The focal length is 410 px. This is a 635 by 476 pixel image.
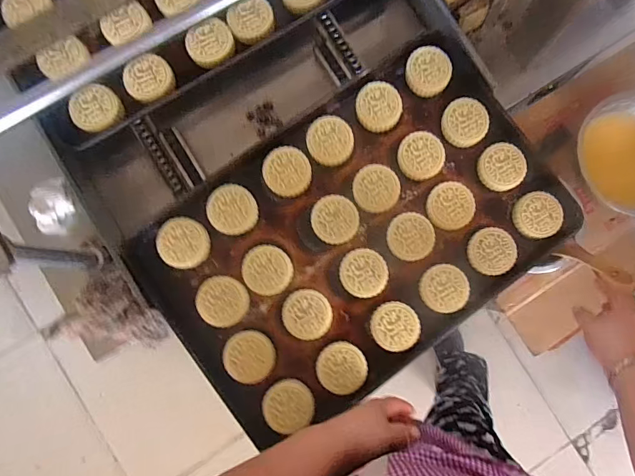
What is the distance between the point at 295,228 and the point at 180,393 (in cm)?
89.4

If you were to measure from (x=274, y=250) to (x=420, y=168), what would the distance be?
25.5 cm

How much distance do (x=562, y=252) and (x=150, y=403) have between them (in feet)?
4.04

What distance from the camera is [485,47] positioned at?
2.311ft

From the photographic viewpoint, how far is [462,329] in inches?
51.58

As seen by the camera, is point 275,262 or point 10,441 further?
point 10,441

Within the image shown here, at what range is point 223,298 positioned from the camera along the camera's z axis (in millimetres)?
615

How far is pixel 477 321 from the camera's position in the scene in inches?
51.11

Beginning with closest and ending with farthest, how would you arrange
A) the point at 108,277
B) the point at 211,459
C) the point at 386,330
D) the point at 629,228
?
the point at 386,330, the point at 108,277, the point at 629,228, the point at 211,459

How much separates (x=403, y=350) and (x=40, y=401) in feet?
4.15

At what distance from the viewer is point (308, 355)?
0.62 m

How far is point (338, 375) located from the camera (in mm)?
590

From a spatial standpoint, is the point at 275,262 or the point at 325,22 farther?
the point at 325,22

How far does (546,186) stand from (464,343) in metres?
0.84

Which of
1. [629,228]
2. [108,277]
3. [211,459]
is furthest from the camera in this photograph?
[211,459]

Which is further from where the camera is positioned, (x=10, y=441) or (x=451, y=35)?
(x=10, y=441)

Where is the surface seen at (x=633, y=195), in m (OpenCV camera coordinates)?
(0.657, -0.089, 0.775)

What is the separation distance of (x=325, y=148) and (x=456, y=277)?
0.28m

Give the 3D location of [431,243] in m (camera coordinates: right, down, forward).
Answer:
(0.173, 0.009, 0.599)

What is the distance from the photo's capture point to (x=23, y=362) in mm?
1354

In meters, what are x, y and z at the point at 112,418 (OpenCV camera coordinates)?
(-0.616, 0.551, 1.326)

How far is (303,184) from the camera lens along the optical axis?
0.64 m

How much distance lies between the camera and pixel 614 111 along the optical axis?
72.8cm
